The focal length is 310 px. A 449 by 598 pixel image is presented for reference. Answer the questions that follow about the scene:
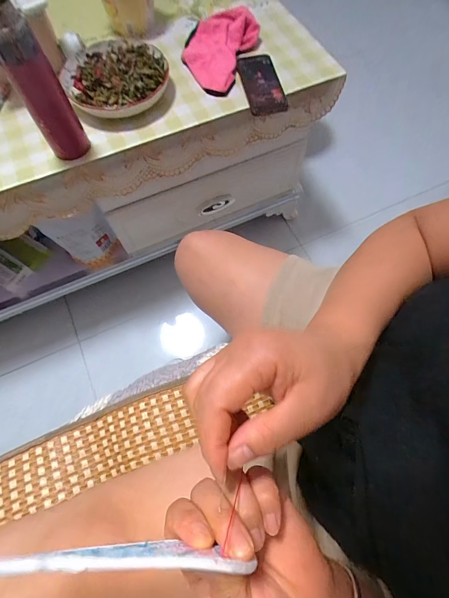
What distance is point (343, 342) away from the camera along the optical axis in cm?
21.8

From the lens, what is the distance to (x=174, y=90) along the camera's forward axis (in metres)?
0.65

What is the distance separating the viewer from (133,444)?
1.515ft

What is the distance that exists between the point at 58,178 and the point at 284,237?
0.79 m

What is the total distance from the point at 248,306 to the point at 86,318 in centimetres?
68.7

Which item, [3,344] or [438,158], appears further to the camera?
[438,158]

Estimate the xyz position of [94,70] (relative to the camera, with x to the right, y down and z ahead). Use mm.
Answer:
(-267, -469, 627)

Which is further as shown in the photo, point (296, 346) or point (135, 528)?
point (135, 528)

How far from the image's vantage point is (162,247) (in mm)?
951

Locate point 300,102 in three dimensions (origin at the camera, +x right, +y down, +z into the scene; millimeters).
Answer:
(171, -440, 682)

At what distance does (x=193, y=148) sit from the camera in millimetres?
659

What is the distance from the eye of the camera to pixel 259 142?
73.6cm

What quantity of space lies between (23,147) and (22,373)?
696mm

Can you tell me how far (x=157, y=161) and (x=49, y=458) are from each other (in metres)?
0.58

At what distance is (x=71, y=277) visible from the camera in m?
0.88

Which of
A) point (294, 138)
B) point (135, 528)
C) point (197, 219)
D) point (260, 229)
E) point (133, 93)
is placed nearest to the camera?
point (135, 528)

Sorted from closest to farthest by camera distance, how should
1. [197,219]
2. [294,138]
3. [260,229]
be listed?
[294,138] → [197,219] → [260,229]

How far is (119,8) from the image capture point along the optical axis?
26.19 inches

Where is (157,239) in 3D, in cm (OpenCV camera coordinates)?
(-20.0, -17.8, 91.2)

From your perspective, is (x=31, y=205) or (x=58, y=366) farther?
(x=58, y=366)

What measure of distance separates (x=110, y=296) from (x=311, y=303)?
745 mm

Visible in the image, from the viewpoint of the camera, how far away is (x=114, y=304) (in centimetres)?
101.3

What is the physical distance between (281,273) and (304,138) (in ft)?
1.77
